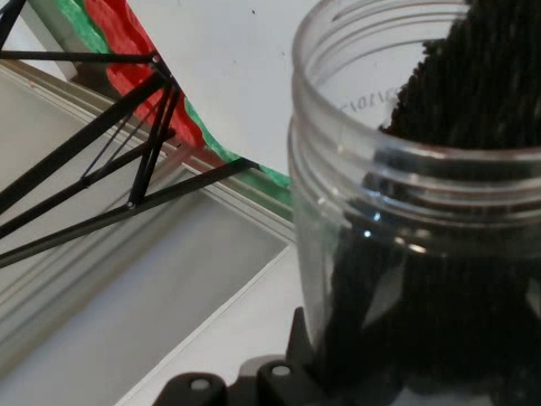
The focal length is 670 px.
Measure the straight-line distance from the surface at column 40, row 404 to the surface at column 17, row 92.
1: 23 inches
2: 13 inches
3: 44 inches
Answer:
3
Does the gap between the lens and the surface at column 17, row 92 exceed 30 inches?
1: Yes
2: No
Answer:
1
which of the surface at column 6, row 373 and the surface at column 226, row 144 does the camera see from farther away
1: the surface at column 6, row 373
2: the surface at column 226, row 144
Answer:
1
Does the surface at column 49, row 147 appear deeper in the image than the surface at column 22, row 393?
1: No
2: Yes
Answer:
2
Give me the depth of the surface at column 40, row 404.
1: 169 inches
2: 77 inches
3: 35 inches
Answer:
3
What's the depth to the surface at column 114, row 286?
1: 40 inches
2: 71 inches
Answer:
1
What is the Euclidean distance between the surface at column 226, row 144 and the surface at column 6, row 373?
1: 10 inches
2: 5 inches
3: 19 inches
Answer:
3
